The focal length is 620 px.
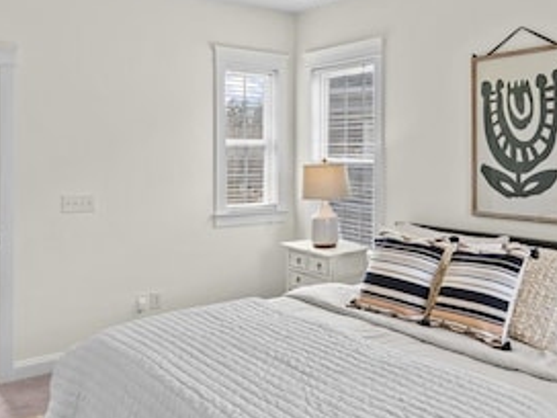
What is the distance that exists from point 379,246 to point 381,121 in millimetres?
1360

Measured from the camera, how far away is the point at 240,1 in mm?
4922

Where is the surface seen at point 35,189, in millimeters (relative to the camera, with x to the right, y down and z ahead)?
(-1565, -148, 4398)

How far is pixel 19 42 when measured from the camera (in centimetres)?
426

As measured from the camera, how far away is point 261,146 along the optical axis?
538 cm

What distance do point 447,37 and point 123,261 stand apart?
9.17 ft

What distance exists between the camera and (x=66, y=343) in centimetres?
459

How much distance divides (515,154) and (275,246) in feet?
8.14

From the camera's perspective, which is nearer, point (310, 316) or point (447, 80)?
point (310, 316)

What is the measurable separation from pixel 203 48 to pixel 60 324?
224 centimetres

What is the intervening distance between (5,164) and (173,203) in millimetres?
1180

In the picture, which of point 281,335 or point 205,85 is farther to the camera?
point 205,85

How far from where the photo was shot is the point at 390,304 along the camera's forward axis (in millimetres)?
3088

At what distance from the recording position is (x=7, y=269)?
4.34 meters

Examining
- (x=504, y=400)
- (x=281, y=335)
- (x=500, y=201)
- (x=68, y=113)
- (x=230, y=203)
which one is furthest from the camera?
(x=230, y=203)

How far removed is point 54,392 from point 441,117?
2.67m

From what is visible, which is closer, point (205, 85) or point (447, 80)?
point (447, 80)

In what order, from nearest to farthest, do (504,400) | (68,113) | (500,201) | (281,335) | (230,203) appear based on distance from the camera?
(504,400) → (281,335) → (500,201) → (68,113) → (230,203)

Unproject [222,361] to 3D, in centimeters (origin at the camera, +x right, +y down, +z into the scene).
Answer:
(-20, 58, 253)

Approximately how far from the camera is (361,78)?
15.5 ft

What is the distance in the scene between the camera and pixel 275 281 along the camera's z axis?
549cm

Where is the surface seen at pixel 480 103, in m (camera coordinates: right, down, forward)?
(1.26, -0.65, 3.67)

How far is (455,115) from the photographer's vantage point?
3884mm
